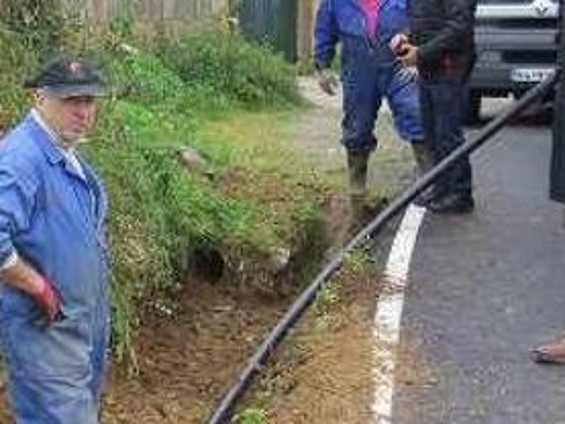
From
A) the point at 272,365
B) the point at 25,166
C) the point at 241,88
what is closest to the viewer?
the point at 25,166

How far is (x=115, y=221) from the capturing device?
786 cm

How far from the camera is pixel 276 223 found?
929 centimetres

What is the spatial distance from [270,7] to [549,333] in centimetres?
1452

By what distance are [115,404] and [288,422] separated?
1.10 m

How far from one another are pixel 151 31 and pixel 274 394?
10145 millimetres

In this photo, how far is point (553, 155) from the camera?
669 centimetres

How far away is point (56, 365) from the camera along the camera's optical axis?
4997 millimetres

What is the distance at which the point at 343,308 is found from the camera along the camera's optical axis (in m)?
7.80

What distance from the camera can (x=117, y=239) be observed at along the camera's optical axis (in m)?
7.74

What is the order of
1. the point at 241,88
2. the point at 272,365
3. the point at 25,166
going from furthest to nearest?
the point at 241,88, the point at 272,365, the point at 25,166

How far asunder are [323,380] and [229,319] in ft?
6.27

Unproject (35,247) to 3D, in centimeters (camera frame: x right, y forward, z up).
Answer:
(-81, 491, -12)

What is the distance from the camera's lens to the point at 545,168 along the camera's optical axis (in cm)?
1201

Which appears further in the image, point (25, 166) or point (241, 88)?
point (241, 88)

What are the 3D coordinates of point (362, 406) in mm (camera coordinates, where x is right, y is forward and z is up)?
(321, 6233, -795)

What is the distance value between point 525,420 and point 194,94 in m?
8.87

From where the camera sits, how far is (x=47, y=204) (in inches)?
193

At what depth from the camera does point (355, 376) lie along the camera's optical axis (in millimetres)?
6631

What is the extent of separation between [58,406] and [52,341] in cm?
22

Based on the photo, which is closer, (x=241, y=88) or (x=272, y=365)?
(x=272, y=365)

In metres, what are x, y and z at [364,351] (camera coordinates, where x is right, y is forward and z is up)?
(0.37, 6.98, -0.64)
